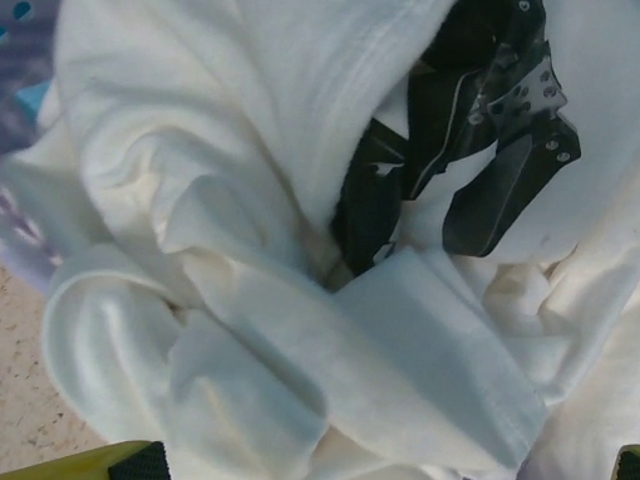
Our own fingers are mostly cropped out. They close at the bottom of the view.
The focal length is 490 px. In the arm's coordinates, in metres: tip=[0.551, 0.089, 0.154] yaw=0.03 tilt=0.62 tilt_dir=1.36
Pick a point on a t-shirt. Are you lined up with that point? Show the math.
T-shirt: at (294, 239)
Spot straight below the gripper: (367, 440)
Error right in the image ≈ -0.019 m
Error up in the image ≈ 0.054 m
Image right, in the arm's axes = (cos(yaw), sin(yaw)) = (cos(0.03), sin(0.03)) = (1.000, 0.030)
Image up, in the arm's axes = (-sin(yaw), cos(yaw)) = (-0.030, 1.000)
Move = error right * image right + error up * image up = -0.019 * (1.000, 0.030) + 0.054 * (-0.030, 1.000) = (-0.021, 0.053) m
Goal = tip + move = (0.551, 0.089) + (-0.021, 0.053) = (0.530, 0.142) m
Length of the move = sqrt((-0.021)^2 + 0.053^2) = 0.057 m
Lined up (within 0.02 m)? 0.057 >= 0.02, so no
